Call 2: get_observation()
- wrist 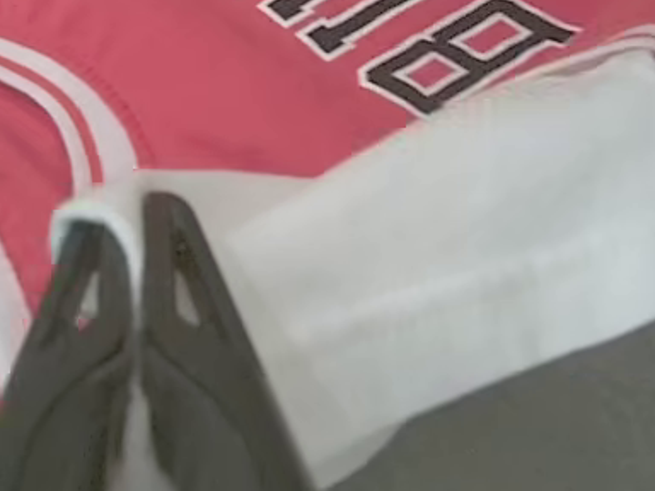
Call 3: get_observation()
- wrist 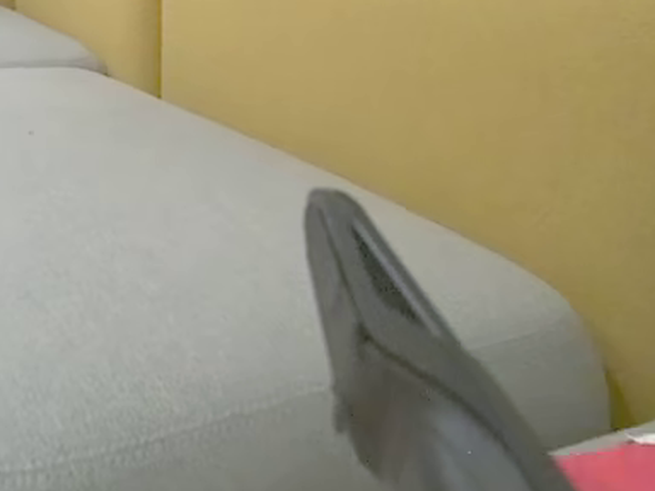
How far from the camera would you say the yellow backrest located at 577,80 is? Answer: The camera is 30.0 inches from the yellow backrest located at 577,80.
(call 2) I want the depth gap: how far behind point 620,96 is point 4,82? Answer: Looks like 3.0 inches.
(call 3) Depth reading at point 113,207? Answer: Its depth is about 29.1 inches.
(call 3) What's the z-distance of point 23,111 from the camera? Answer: About 40.8 inches.
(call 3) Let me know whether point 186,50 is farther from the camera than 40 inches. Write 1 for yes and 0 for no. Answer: 1
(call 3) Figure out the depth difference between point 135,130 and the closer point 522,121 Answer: 7.0 inches farther.
